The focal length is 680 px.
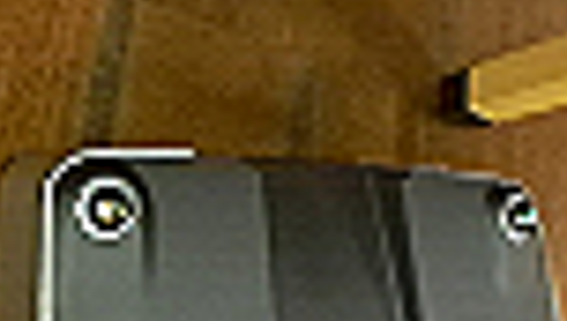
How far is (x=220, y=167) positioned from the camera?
2.236ft

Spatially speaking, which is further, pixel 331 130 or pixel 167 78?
pixel 331 130

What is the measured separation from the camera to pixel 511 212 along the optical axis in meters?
0.878

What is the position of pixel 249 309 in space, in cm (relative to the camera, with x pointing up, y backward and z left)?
(-14.4, -65.8, 3.4)

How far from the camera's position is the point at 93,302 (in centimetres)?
58.3

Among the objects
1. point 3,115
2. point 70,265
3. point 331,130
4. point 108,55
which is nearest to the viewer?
point 70,265

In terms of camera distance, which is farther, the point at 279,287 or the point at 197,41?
the point at 197,41

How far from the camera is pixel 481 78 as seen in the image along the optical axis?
46.36 inches

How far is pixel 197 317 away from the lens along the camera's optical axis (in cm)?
62.9

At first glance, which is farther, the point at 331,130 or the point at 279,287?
the point at 331,130

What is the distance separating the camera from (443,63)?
1.276 meters

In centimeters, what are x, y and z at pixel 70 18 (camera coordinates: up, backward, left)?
(19.5, -89.9, 29.2)

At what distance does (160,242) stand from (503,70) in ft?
2.408

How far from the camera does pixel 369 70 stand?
1.179 m

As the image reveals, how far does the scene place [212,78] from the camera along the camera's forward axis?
1.011m

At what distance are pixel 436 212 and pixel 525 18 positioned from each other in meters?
0.756

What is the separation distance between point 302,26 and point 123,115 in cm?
35.4

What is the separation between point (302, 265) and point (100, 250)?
23.5 centimetres

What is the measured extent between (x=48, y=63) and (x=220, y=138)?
27.1 centimetres

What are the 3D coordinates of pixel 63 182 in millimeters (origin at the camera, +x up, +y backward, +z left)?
(-20, -594, 198)

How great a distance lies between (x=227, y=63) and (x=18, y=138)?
0.336 m

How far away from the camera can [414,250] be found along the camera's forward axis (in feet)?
2.586

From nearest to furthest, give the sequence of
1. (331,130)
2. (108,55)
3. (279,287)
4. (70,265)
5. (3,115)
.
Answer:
(70,265) → (279,287) → (3,115) → (108,55) → (331,130)
